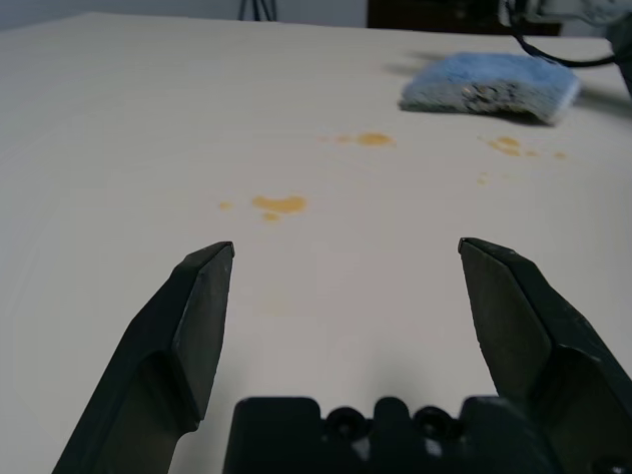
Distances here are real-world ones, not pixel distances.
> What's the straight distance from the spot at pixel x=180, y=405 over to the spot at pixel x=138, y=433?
about 1.4 centimetres
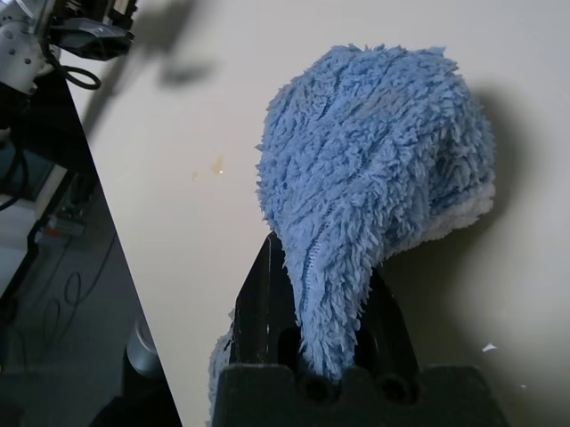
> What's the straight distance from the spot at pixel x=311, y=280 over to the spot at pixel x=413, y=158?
about 3.7 centimetres
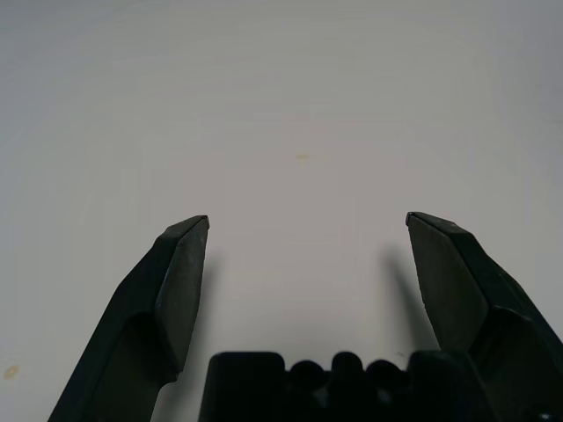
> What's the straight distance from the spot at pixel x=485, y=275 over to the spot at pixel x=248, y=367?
about 6.3 centimetres
